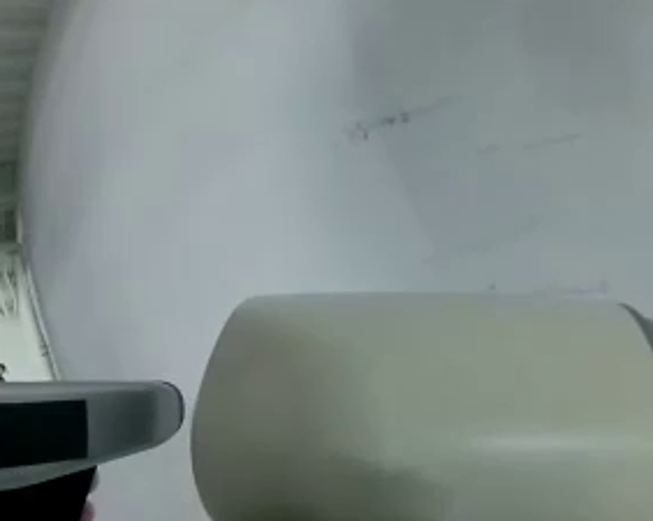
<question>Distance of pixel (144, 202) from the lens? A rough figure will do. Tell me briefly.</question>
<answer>Pixel (144, 202) sits 65 centimetres from the camera.</answer>
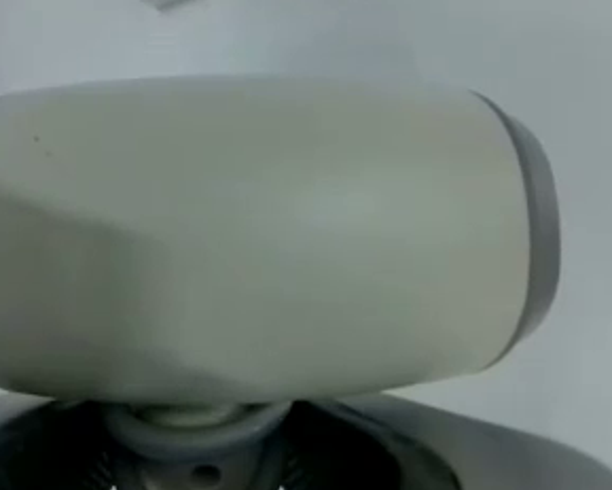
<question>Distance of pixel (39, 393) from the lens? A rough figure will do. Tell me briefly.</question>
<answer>Pixel (39, 393) sits 6 centimetres from the camera.</answer>
